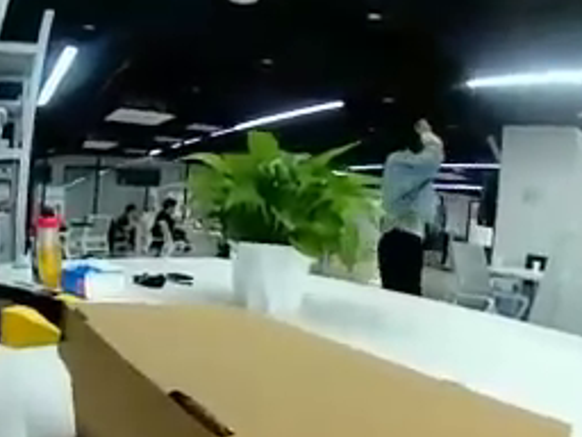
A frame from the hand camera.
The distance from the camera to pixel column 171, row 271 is 140 cm.
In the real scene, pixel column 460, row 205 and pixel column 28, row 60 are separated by 508 cm, point to point.
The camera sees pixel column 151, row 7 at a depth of 358 cm.
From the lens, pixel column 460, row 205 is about 584 cm away.
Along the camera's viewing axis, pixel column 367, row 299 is 116 cm out.
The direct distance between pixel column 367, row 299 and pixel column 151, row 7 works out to 339 cm.
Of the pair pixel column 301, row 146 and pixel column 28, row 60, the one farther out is pixel column 301, row 146.
